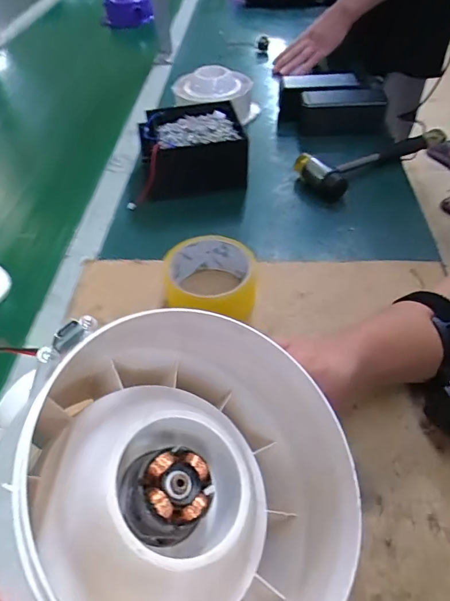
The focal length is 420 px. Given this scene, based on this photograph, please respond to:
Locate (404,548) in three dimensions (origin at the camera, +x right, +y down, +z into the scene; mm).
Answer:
(121, 166, 283)

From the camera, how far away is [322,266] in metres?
0.463

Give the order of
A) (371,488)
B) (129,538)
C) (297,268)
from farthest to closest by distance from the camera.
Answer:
(297,268) → (371,488) → (129,538)

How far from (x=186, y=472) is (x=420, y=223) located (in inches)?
18.21

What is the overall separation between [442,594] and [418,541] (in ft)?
0.099

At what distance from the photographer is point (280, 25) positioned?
107.7cm

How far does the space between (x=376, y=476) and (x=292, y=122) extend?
54.3cm

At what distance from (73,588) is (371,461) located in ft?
0.810

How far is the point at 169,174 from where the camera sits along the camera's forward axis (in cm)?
55.8

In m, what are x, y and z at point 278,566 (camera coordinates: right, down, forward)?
(0.023, 0.116, 0.185)

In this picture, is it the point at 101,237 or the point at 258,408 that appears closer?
the point at 258,408

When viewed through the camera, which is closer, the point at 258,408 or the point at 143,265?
the point at 258,408

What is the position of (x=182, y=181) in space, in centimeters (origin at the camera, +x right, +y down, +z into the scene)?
(-5.8, -16.0, 56.9)

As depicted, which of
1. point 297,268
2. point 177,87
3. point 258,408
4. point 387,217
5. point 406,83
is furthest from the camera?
point 406,83

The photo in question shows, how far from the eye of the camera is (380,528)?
0.292 m

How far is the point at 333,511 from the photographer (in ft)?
0.516

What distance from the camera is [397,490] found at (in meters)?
0.307

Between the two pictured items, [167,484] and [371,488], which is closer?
[167,484]

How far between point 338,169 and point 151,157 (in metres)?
0.247

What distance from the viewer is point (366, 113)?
0.646 metres

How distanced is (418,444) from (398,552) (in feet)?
0.266

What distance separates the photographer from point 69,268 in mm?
489

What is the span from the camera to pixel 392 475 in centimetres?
31.5
